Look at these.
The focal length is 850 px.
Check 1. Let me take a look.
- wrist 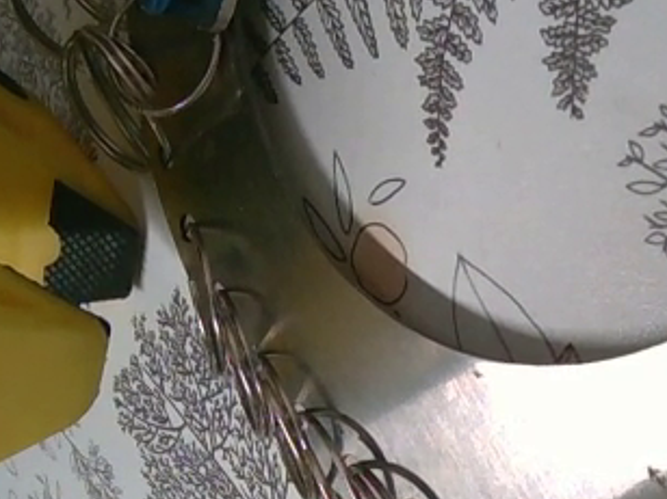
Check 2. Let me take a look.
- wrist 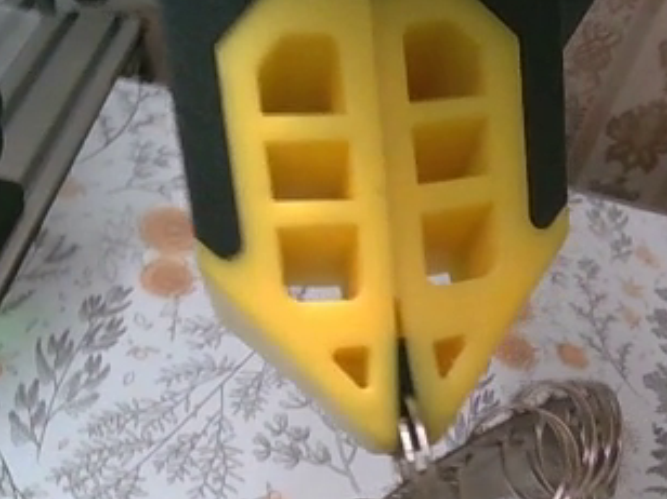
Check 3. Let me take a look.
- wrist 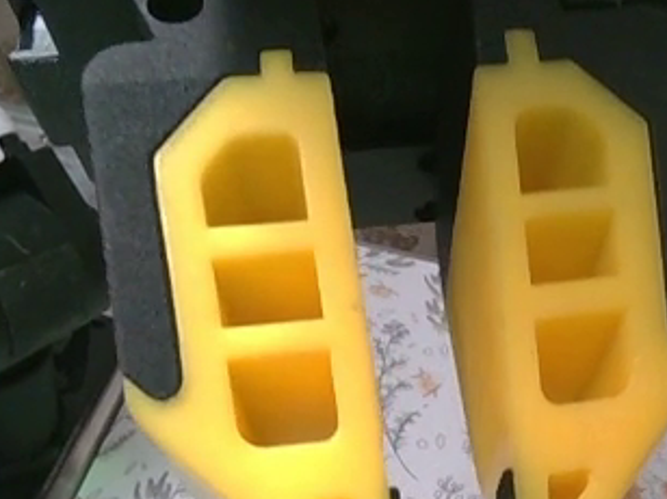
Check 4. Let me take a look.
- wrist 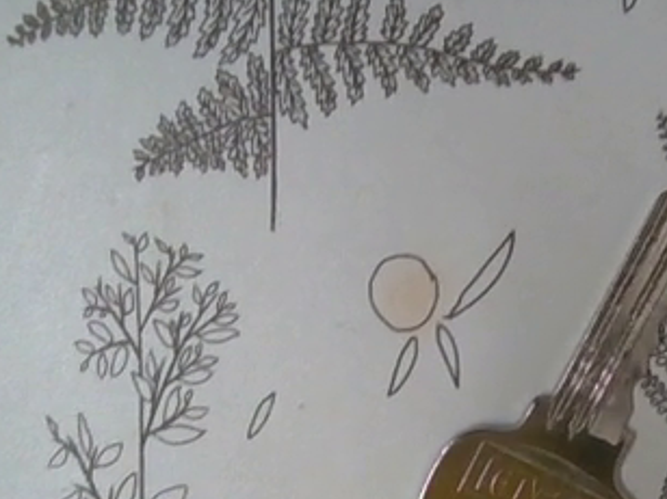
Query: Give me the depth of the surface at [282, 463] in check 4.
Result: 97 mm or so.
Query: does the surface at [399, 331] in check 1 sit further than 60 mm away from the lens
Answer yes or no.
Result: Yes
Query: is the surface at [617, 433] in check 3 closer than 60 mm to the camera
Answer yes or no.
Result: No
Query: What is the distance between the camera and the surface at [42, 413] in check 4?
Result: About 101 mm from the camera.
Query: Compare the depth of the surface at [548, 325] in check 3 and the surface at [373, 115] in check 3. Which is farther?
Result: That would be the surface at [373, 115] in check 3.
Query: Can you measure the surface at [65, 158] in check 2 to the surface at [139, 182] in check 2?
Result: ~45 mm
